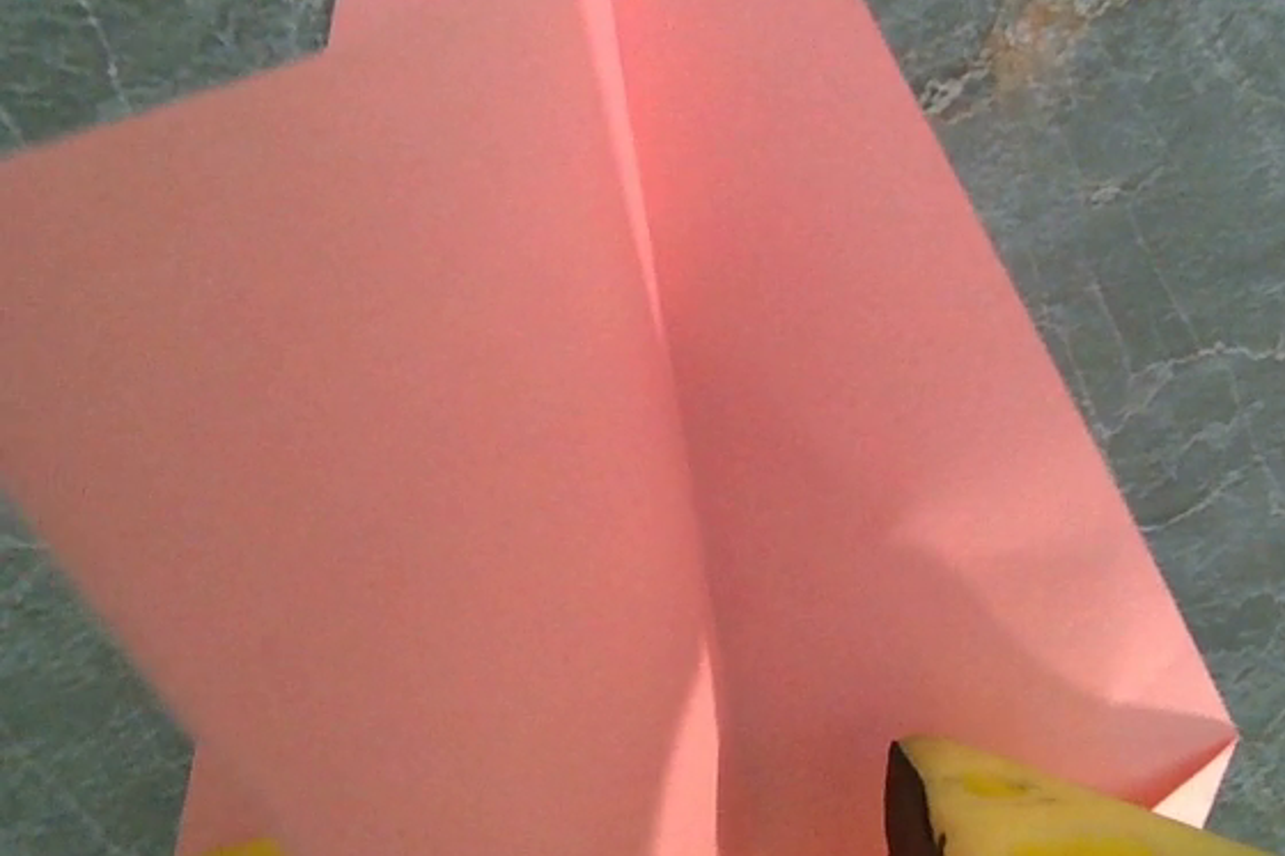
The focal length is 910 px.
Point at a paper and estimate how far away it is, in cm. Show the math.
Location: (538, 411)
Edges: (164, 694), (997, 263)
Apparent size = √((997 − 164)² + (694 − 263)²) = 938 px
Physical size ≈ 10.3 cm
Depth = focal length × physical size ÷ apparent size = 910 × 10.3 ÷ 938 = 10.0 cm
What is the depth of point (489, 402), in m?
0.091
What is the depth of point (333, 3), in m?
0.089
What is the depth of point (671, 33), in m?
0.097
